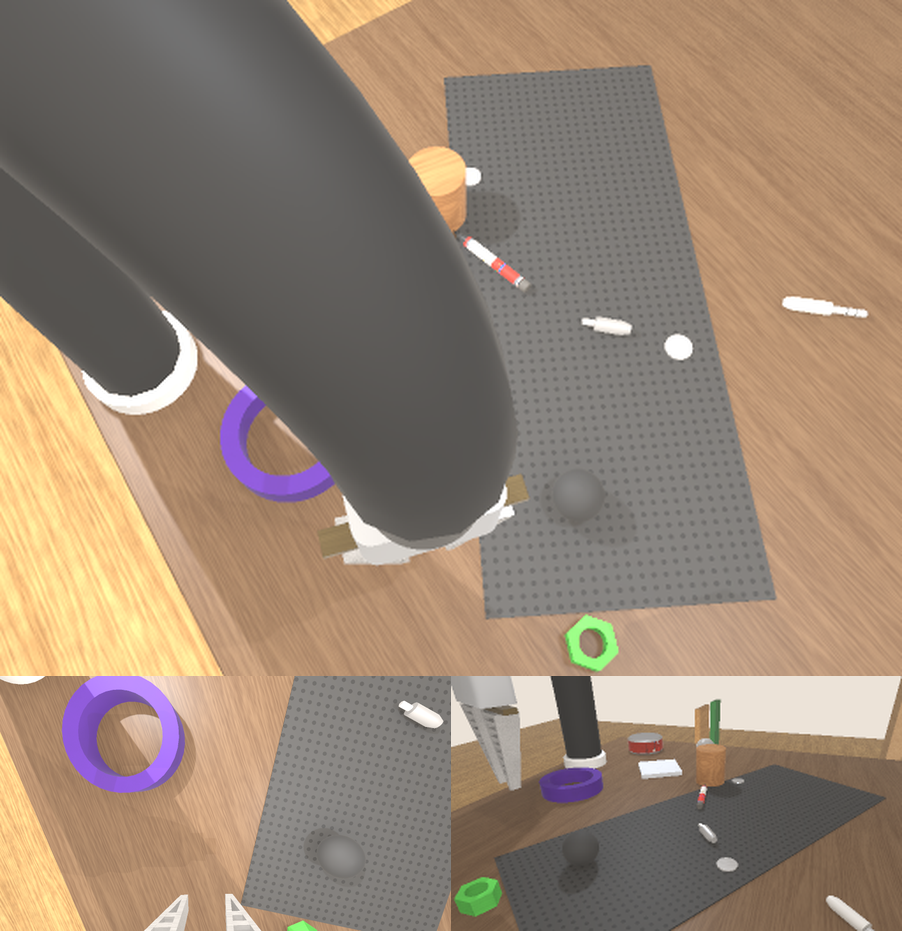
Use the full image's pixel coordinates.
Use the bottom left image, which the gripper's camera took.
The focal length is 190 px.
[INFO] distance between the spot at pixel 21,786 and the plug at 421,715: 166.2 cm
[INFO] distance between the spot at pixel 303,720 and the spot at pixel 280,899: 18.7 cm
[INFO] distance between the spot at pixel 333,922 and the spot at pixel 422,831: 13.3 cm
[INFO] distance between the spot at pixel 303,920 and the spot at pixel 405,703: 23.9 cm
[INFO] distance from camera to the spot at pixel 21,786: 111.0 cm
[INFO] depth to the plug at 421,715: 17.6 cm
